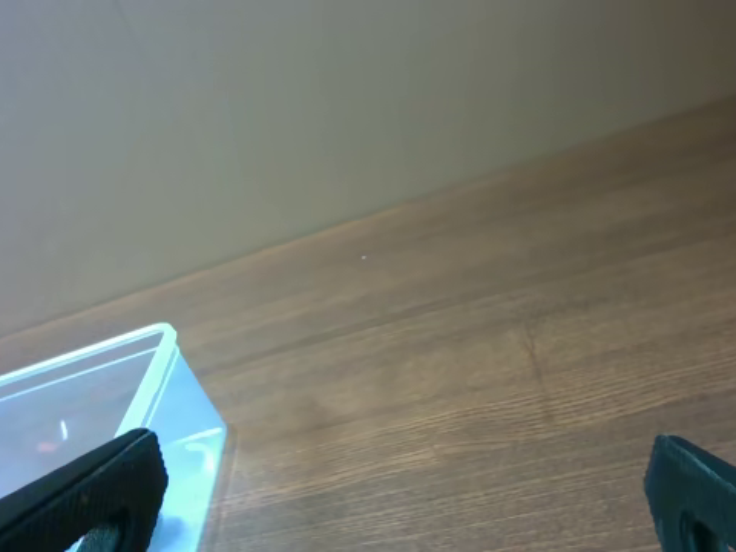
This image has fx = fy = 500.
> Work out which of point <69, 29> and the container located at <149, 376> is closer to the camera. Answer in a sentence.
The container located at <149, 376> is nearer the lens.
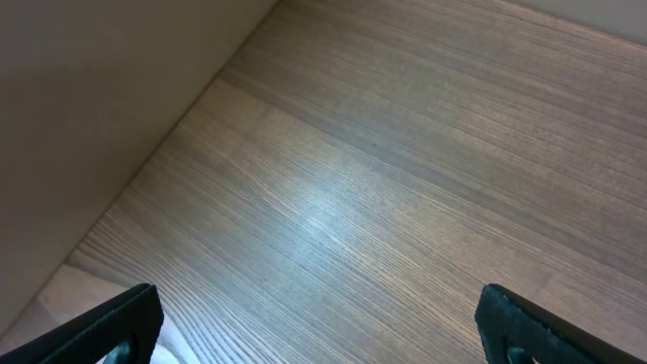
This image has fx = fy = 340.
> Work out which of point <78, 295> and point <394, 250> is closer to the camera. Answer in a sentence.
Point <394, 250> is nearer the lens.
